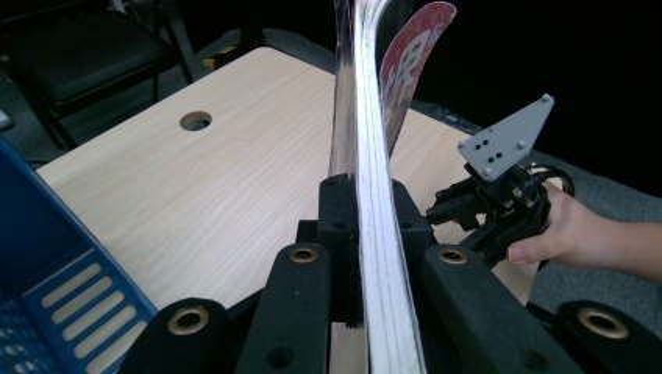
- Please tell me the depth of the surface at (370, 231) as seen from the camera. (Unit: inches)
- 2.9 inches.
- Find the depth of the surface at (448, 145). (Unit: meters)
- 0.529 meters.
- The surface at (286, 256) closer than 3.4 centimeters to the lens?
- No.
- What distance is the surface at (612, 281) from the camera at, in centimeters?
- 107.6 centimeters.
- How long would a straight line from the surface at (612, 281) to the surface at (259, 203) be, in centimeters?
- 121.3 centimeters.
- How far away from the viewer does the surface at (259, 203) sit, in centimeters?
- 44.1 centimeters.
